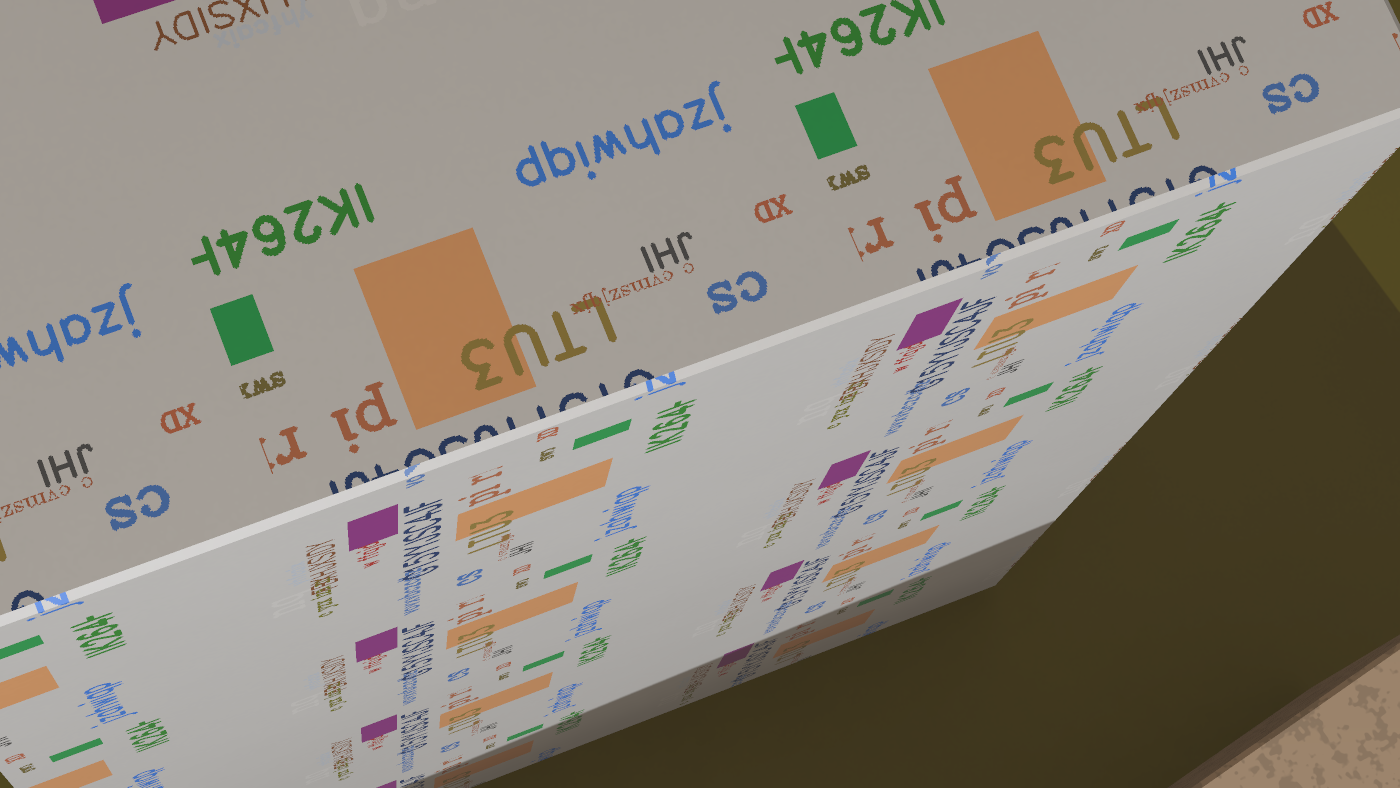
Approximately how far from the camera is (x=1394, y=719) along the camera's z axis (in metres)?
0.422

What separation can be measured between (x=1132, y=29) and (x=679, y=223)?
49 mm

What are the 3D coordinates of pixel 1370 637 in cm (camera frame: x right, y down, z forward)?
(11.5, 4.2, 51.2)

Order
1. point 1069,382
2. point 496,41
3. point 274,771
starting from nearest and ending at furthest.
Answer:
point 496,41 → point 1069,382 → point 274,771

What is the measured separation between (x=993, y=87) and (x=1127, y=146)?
14 mm

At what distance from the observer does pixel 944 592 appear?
49.0 cm

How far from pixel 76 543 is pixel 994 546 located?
0.726 feet

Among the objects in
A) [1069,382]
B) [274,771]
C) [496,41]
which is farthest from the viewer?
[274,771]

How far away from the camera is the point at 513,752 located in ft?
1.539

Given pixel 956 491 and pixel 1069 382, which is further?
pixel 956 491

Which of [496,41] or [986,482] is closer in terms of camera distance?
[496,41]

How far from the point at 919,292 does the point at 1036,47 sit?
2.8 cm

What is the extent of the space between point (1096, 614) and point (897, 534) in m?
0.105

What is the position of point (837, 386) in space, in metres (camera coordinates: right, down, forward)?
(0.014, -0.001, 0.306)

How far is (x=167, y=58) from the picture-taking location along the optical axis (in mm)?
279

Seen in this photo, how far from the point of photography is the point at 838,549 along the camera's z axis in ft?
1.331

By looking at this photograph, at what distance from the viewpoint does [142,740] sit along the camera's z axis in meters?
0.340

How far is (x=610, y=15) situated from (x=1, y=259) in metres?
0.062

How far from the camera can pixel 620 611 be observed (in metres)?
0.384

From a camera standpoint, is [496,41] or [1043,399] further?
[1043,399]

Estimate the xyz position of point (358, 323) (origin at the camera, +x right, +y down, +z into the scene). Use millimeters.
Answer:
(-31, -7, 274)

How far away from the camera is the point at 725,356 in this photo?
27.7cm

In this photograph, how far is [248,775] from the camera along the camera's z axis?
1.283 ft
